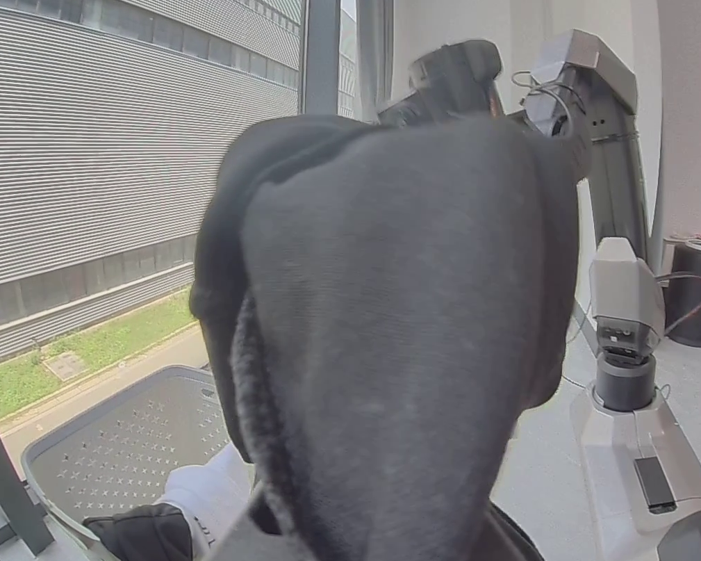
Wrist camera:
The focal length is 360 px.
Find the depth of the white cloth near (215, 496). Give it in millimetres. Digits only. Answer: 454
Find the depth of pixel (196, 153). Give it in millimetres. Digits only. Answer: 963
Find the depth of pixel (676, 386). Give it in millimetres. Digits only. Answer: 1200
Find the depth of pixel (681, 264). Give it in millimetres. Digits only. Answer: 1462
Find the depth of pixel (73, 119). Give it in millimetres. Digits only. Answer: 614
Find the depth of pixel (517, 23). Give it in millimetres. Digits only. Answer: 1694
